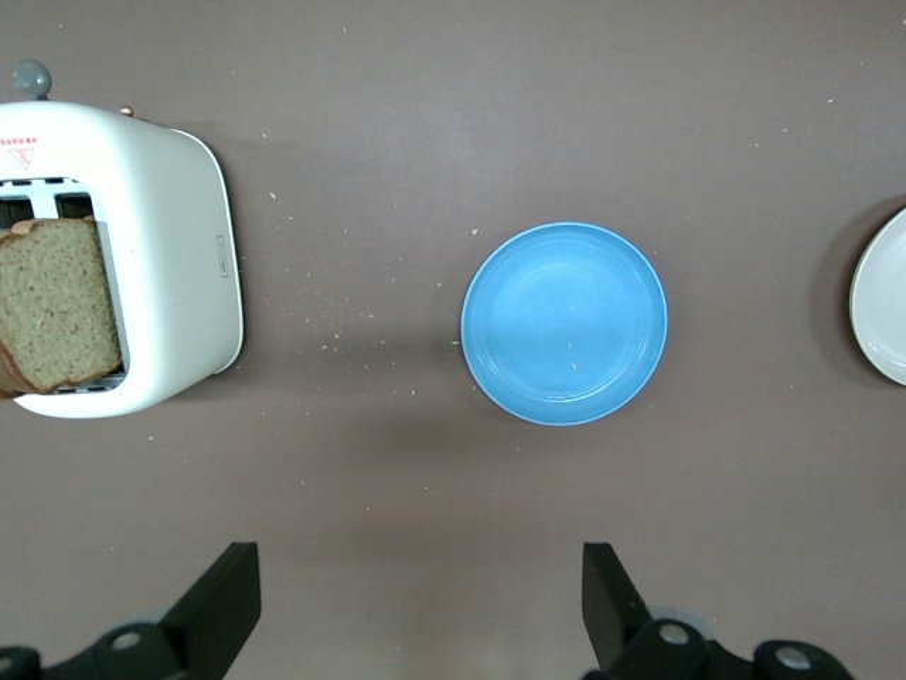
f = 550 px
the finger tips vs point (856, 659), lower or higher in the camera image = Higher.
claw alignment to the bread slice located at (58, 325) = Left by 24.8 centimetres, then up by 5.9 centimetres.
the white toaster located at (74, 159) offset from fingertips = Left by 24.5 centimetres, then up by 16.9 centimetres, then forward by 21.2 centimetres.
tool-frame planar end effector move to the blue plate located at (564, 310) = Right by 11.4 centimetres, then up by 6.4 centimetres.
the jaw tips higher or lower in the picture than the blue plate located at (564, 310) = Lower.
